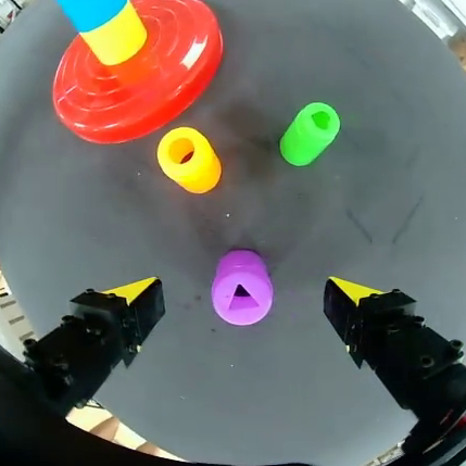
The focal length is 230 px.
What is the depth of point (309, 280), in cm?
16.3
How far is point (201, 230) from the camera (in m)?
0.16
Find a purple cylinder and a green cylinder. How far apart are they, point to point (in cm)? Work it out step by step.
Purple cylinder: pixel (241, 288), depth ≈ 10.8 cm
Green cylinder: pixel (310, 133), depth ≈ 11.5 cm
Offset in the image plane ≈ 8.7 cm
Depth offset = 11.5 - 10.8 = 0.7 cm
Straight-line distance = sqrt(offset in the image plane^2 + depth offset^2) = sqrt(8.7^2 + 0.7^2) = 8.7 cm
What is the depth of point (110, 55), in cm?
12.8
